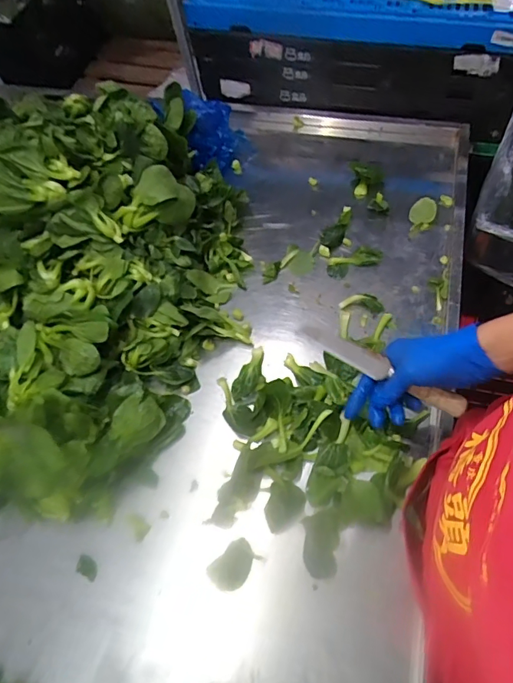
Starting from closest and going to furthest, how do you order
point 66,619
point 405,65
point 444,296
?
point 66,619
point 444,296
point 405,65

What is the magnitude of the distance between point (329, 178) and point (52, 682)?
954mm

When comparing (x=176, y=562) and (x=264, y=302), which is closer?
(x=176, y=562)

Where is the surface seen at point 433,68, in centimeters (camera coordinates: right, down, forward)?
(29.4, -44.8, 74.5)

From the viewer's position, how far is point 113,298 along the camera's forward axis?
65.6 cm

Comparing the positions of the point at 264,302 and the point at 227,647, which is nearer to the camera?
the point at 227,647

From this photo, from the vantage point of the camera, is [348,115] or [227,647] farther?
[348,115]

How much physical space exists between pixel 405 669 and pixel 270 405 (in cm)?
34.4

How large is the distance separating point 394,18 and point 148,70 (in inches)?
62.88

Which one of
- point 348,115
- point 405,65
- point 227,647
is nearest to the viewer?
point 227,647

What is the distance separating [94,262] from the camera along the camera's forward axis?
2.249 ft

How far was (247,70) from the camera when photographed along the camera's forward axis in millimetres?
855

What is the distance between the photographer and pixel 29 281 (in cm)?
66.8

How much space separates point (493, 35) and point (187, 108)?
0.48 m

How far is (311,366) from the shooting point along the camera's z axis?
654mm

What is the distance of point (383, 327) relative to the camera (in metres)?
0.67

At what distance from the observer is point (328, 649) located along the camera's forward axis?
1.615ft

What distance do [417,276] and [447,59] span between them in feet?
1.18

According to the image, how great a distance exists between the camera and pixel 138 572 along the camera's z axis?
0.57 metres

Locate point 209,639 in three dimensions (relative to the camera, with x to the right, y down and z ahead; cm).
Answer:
(-4.8, 33.3, 51.3)

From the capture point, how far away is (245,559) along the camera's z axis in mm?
534

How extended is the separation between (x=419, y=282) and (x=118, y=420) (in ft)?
1.56

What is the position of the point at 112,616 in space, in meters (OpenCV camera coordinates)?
(-0.160, 0.319, 0.552)
